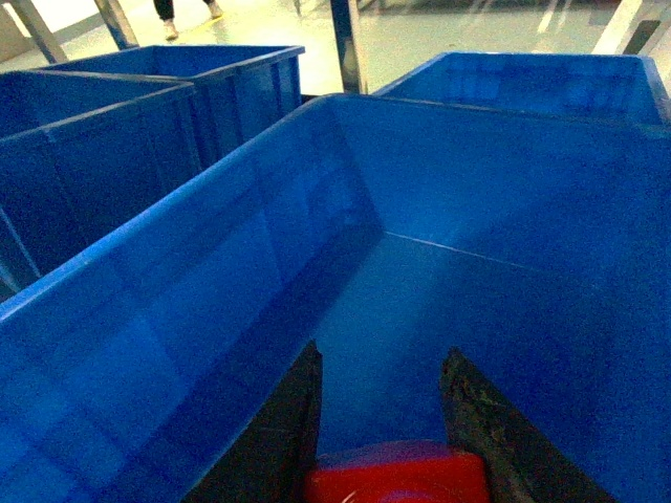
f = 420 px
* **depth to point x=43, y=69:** 83.5 cm
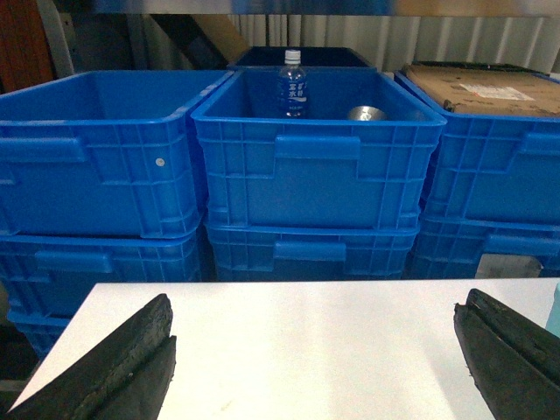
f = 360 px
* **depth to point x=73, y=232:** 47.4 cm
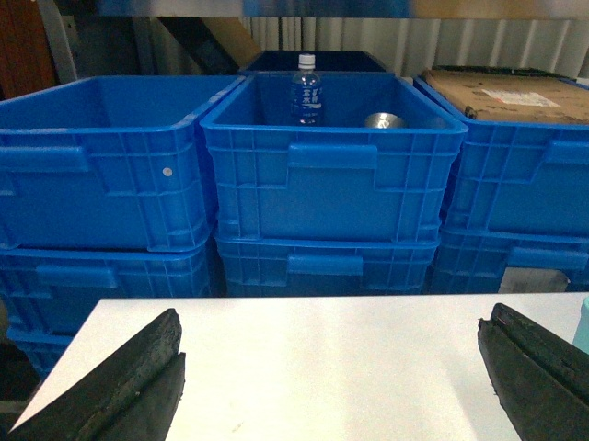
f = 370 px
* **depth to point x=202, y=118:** 44.8 cm
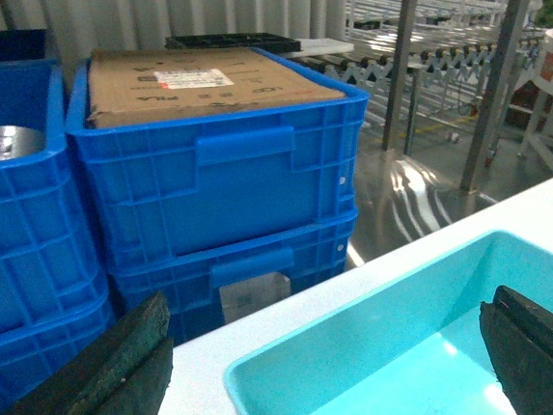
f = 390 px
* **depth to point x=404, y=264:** 50.1 cm
